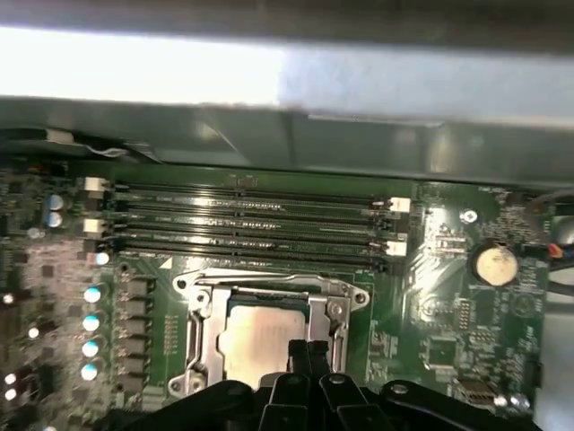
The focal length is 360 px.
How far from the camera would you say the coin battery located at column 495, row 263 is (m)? about 0.177 m
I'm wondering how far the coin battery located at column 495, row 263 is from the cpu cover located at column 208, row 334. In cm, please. about 14.9 cm
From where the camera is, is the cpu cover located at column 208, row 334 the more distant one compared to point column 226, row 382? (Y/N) Y
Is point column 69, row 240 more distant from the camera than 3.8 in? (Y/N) Y
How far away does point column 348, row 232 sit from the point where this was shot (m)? about 0.182 m
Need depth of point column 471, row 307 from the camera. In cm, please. about 18.4 cm
